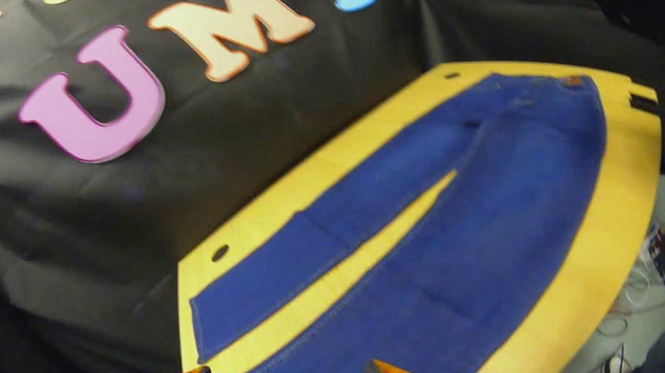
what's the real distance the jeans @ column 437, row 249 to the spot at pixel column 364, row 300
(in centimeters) Estimated: 11.4 cm.
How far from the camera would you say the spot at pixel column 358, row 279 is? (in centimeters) Depth: 37.9 cm.
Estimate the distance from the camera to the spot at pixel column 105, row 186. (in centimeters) Its depth is about 57.9 cm.
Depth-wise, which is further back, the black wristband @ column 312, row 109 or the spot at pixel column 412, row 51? I'd need a view that shows the black wristband, and this one doesn't.
